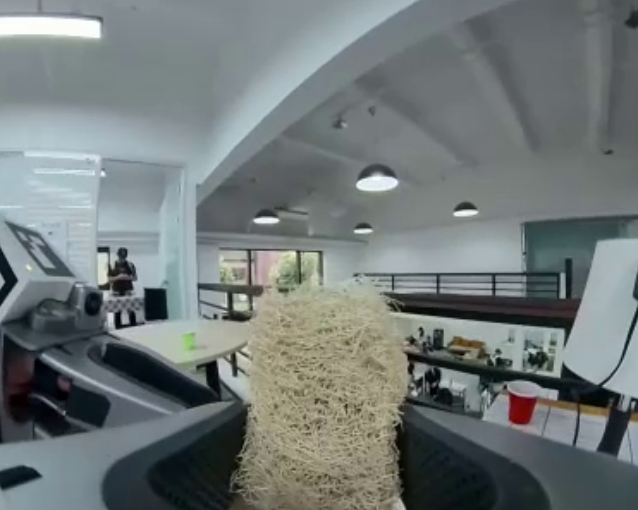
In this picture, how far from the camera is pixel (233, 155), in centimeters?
About 230.1 cm
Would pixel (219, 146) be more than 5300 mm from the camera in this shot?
No
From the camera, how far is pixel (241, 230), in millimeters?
About 6403 mm
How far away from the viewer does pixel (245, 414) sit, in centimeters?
About 7.9 cm
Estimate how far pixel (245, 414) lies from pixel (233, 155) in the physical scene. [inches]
About 100.2 in
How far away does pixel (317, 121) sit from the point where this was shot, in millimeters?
About 4181 mm
